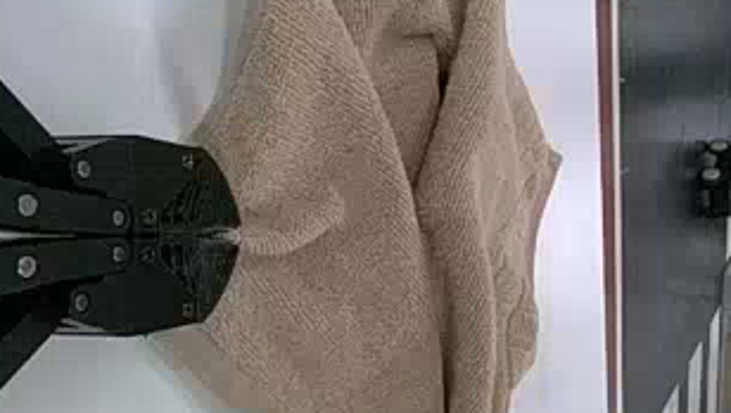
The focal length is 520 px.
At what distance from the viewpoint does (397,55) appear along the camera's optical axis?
0.242m

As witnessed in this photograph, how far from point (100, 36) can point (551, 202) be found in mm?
352

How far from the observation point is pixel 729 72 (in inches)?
197.46

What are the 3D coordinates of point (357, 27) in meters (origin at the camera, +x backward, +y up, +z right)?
(-0.225, 0.076, -0.003)

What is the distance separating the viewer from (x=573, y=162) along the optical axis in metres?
0.455

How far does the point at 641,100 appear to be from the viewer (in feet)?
10.171

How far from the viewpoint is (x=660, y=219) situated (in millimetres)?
3533

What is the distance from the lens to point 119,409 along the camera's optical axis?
0.625 ft

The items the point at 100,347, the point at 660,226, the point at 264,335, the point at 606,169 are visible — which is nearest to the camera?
the point at 100,347

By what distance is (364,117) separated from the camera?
0.217m

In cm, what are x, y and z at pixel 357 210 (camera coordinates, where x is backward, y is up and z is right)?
(-22.8, -0.2, -0.3)

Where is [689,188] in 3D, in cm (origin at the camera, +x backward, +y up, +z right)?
(-408.7, 15.5, 272.1)

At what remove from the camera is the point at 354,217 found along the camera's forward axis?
9.00 inches

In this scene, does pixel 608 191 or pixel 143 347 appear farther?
pixel 608 191

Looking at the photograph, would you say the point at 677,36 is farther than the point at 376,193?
Yes

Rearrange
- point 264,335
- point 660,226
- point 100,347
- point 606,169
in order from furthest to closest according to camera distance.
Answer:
point 660,226
point 606,169
point 264,335
point 100,347

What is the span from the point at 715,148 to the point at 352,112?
5183 mm

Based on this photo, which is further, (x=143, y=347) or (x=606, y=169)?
(x=606, y=169)

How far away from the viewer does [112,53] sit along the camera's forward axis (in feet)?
0.610

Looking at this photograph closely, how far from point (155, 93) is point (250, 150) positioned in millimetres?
39

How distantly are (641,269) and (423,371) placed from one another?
3.561 metres

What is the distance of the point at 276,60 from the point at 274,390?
0.138 meters

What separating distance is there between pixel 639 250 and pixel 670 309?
107.3 centimetres
